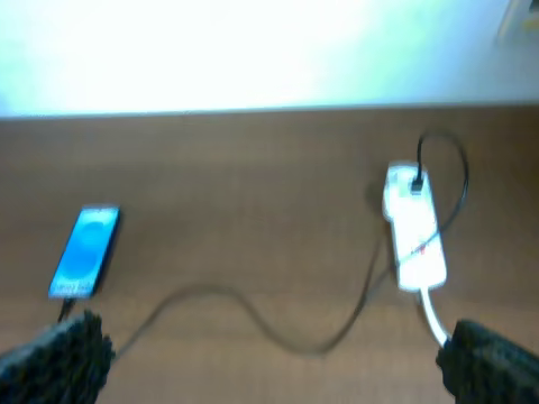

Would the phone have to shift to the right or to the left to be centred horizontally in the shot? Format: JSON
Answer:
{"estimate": "right"}
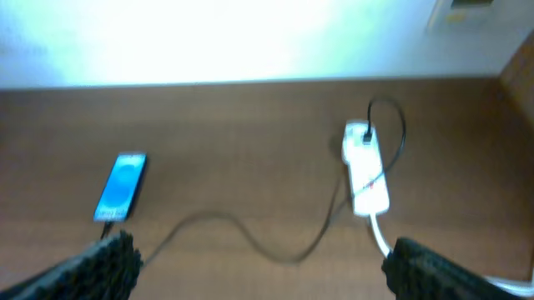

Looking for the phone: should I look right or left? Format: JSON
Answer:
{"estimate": "left"}
